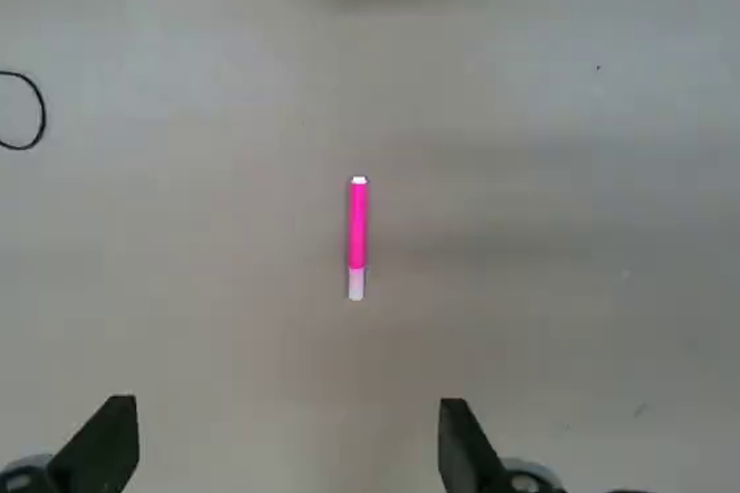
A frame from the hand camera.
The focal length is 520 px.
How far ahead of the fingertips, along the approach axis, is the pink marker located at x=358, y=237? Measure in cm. 39.0 centimetres
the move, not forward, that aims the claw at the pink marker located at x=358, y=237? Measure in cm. 4.3 centimetres right, 0.3 centimetres up
